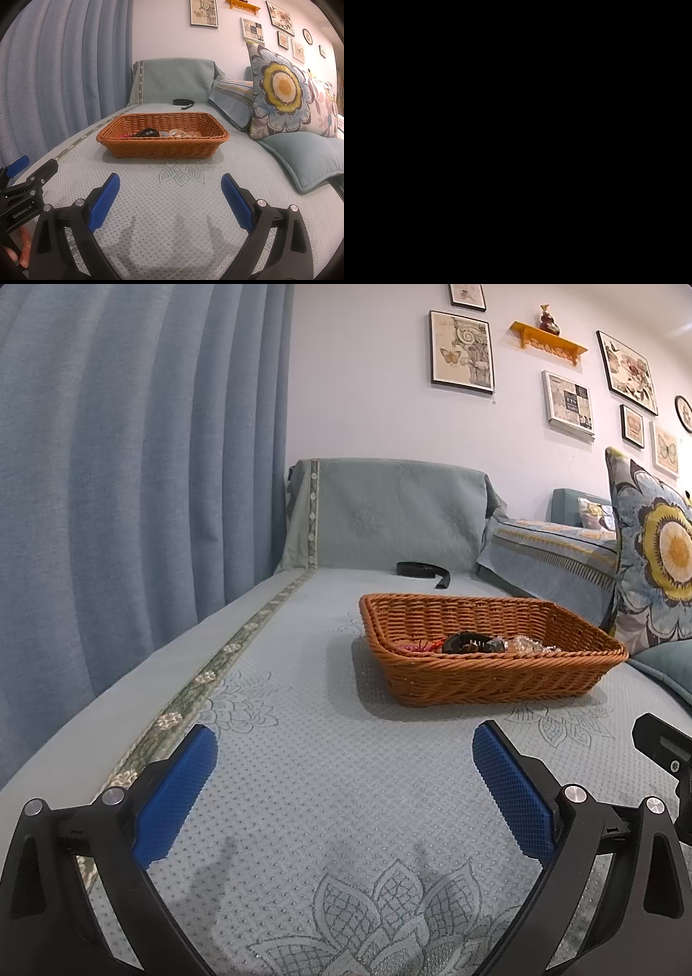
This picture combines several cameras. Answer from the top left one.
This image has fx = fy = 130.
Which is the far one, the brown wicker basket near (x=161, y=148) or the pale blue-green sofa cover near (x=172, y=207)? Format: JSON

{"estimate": "brown wicker basket"}

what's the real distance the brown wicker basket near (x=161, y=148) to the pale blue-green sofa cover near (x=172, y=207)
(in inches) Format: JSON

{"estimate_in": 4.9}

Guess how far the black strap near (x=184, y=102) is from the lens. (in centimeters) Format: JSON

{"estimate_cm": 106.1}

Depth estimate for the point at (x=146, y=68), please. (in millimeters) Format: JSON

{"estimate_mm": 1142}

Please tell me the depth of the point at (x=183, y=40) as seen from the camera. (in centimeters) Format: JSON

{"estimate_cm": 111.0}

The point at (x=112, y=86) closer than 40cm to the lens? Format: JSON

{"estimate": false}

